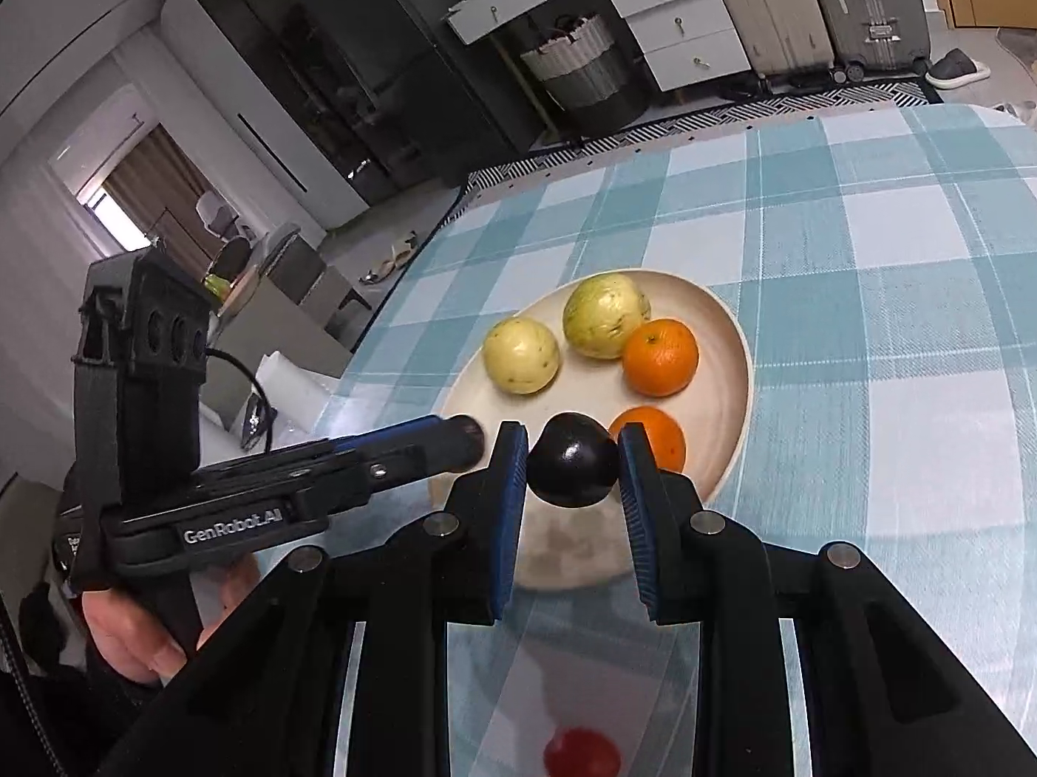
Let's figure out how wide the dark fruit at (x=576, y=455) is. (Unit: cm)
2.3

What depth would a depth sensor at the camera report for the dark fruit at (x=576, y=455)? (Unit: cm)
11.5

